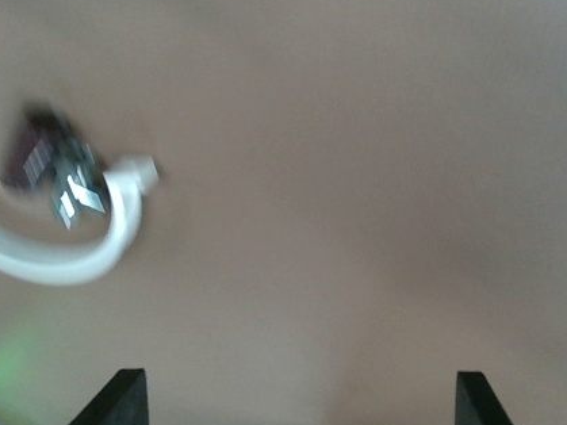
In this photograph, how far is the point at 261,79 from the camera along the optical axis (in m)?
0.33

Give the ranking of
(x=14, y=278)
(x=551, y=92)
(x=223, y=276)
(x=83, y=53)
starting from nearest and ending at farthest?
(x=551, y=92)
(x=83, y=53)
(x=223, y=276)
(x=14, y=278)

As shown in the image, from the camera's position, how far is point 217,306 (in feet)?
1.46

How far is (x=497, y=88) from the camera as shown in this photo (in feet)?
0.99

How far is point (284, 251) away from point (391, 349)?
13.2cm

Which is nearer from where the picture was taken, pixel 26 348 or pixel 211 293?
pixel 211 293

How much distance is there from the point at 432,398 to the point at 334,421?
10.0 cm

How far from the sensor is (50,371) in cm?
53.4

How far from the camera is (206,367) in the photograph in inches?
19.42

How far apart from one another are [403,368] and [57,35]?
0.36 m

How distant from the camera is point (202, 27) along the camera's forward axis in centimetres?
31.4

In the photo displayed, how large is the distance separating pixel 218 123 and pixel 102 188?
10.4cm

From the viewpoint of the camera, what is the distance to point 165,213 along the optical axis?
1.311ft

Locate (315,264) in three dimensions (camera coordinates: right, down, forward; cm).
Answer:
(2.6, 4.0, 40.2)

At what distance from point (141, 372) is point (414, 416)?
39.8 centimetres

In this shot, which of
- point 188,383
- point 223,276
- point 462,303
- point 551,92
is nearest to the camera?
point 551,92

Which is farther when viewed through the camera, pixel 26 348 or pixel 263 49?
pixel 26 348

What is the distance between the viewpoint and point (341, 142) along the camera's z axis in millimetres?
340

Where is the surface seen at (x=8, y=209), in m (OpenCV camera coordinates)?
(-0.210, -0.003, 0.424)

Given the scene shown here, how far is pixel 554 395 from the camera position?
1.444 feet

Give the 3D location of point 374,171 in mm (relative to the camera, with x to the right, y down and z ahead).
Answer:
(61, -28, 348)

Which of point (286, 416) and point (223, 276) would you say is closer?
point (223, 276)

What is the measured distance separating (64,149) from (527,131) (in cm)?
30.4
